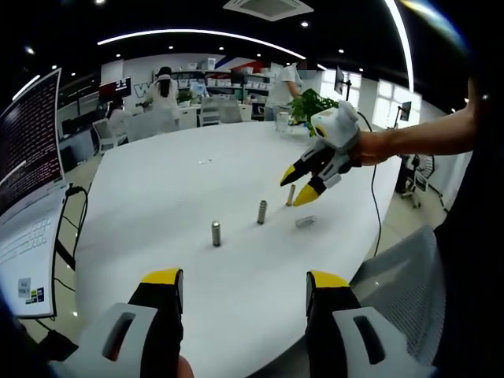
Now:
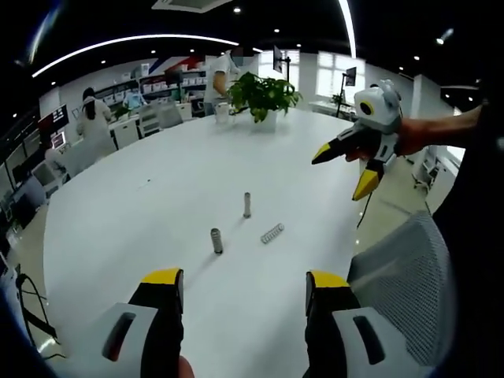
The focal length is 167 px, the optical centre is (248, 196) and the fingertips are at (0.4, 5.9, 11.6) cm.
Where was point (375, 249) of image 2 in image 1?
[383, 254]
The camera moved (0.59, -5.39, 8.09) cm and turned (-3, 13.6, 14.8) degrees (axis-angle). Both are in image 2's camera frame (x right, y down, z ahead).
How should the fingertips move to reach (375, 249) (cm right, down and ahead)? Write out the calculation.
Match in image 1: (383, 254)
Lens distortion: too large to triangulate
Estimated depth ≈ 21.6 cm
Right of the camera ≈ 22.0 cm
Down from the camera ≈ 9.2 cm
From the fingertips = (right, down, depth) - fingertips = (22.0, 9.2, 21.6) - (0.4, 5.9, 11.6) = (21.6, 3.3, 10.0) cm
Between the fingers? no
